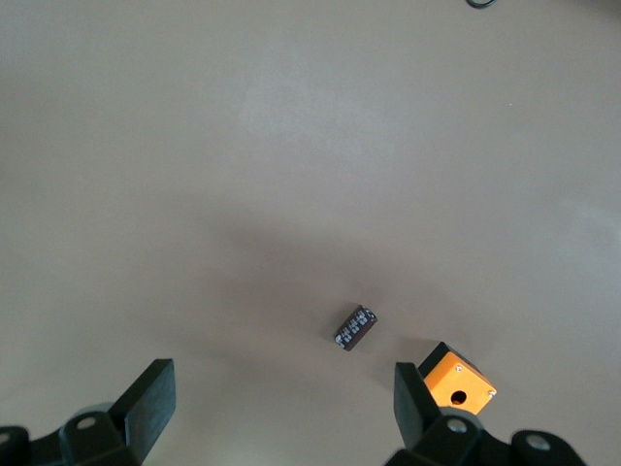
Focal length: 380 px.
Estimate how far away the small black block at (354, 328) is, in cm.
52.2
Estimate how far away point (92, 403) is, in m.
0.567
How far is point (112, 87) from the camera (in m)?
0.486
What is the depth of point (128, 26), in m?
0.474
